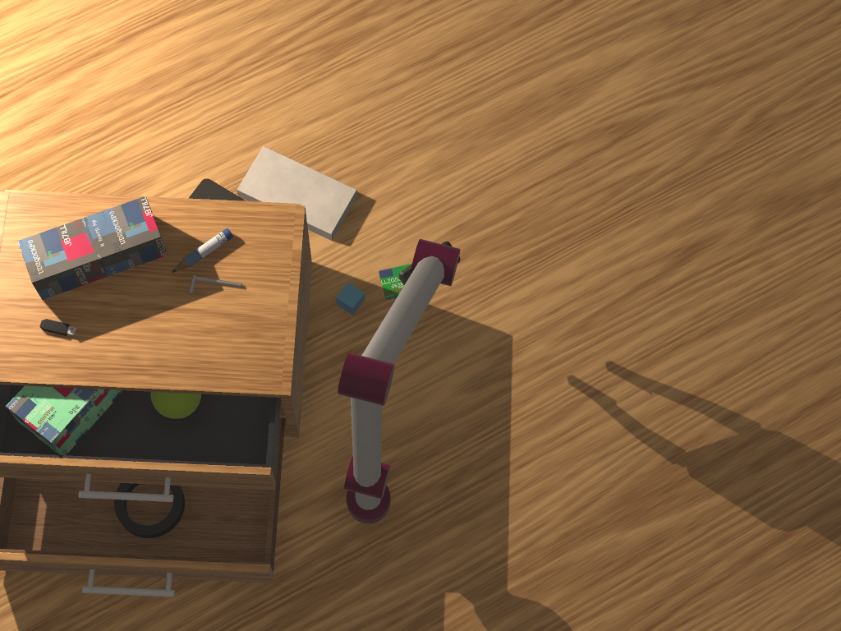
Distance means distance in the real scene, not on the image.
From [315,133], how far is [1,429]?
2.441 ft

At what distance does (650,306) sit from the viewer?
2.46m

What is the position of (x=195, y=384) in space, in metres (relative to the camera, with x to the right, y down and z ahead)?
(-0.329, 0.100, 2.159)

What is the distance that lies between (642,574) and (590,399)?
0.29 m

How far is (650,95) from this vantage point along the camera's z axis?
2597mm

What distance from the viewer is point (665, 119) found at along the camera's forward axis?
8.468 ft

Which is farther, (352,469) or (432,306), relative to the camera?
(432,306)

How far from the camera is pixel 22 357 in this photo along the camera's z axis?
216.7cm

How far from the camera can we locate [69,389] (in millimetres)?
2169

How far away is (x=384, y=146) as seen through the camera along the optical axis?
8.368 feet

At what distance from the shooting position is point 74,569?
223.2cm

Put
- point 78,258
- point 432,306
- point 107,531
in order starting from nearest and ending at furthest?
point 78,258 < point 107,531 < point 432,306

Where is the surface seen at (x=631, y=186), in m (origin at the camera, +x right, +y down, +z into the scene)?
(0.363, -0.221, 2.534)

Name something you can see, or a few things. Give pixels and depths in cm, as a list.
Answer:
- box (92,248): 215.5 cm
- block (350,298): 241.5 cm

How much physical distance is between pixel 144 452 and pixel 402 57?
0.86 metres

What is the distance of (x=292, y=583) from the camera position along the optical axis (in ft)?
7.49

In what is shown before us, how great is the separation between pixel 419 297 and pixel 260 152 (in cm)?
70.4

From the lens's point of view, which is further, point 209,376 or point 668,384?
point 668,384
